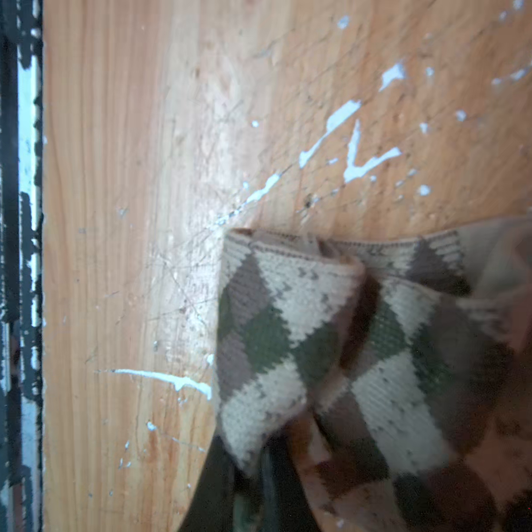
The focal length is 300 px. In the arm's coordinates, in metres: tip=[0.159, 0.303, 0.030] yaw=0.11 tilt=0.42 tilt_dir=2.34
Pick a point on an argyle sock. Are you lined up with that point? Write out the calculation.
Argyle sock: pixel (291, 331)
Going straight down, the gripper lands at: (256, 398)
Offset right in the picture ~ 0.016 m
Offset up in the picture ~ 0.038 m
Picture right, in the arm's axes = (cos(yaw), sin(yaw)) = (cos(0.11), sin(0.11)) = (0.994, 0.110)
Picture up, in the arm's axes = (-sin(yaw), cos(yaw)) = (-0.110, 0.994)
Move = offset right * picture right + offset up * picture up = 0.016 * (0.994, 0.110) + 0.038 * (-0.110, 0.994) = (0.012, 0.040) m
New position = tip + move = (0.159, 0.303) + (0.012, 0.040) = (0.171, 0.343) m
Distance to move = sqrt(0.012**2 + 0.040**2) = 0.042 m
Lined up (within 0.02 m)? 0.042 >= 0.02, so no
